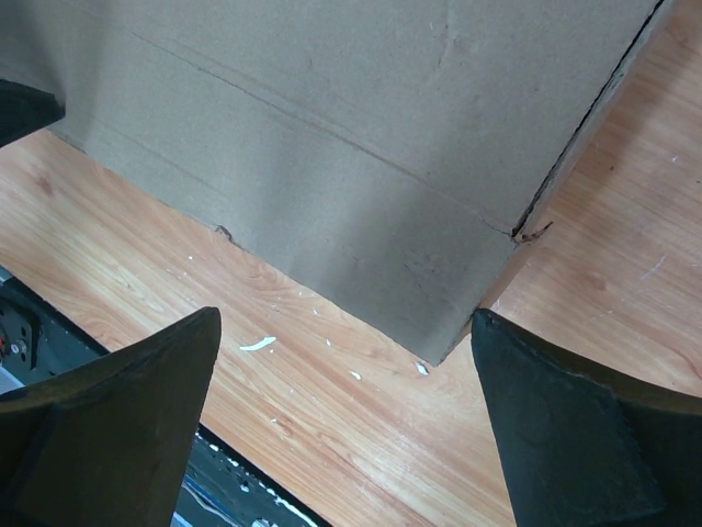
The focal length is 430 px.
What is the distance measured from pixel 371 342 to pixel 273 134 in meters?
0.140

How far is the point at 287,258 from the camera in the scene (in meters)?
0.162

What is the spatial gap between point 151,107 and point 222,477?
0.311 meters

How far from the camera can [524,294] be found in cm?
20.2

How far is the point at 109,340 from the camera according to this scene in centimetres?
35.9

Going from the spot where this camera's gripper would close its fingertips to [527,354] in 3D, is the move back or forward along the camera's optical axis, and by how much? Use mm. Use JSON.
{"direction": "back", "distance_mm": 44}

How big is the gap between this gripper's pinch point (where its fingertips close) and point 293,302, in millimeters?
116

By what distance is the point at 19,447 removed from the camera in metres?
0.060

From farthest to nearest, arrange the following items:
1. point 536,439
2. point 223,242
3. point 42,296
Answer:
point 42,296 > point 223,242 > point 536,439

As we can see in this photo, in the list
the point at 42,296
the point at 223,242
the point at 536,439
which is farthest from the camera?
the point at 42,296

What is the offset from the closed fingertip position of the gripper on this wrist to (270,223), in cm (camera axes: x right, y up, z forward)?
(-2.3, 3.4, 1.1)

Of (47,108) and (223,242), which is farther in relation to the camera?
(223,242)

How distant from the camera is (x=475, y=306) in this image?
0.139 m

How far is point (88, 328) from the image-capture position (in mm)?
366

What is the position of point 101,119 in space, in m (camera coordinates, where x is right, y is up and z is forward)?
(-0.107, 0.062, 0.184)

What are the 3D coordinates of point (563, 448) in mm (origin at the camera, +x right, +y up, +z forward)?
(44, -39, 87)

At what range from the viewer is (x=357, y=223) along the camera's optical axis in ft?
0.483

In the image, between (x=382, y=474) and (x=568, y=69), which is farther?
(x=382, y=474)

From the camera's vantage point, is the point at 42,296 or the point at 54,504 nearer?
the point at 54,504

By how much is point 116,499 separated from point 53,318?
1.219 ft

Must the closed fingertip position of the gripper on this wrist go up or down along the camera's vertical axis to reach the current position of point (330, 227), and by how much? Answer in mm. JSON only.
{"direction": "up", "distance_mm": 31}

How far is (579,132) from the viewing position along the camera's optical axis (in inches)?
4.56

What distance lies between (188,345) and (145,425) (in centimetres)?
2.9

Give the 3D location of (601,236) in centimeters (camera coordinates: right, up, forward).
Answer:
(10.8, 1.0, 18.0)

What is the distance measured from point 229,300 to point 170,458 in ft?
0.584

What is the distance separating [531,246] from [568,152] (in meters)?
0.081

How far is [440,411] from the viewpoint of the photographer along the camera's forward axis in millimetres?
245
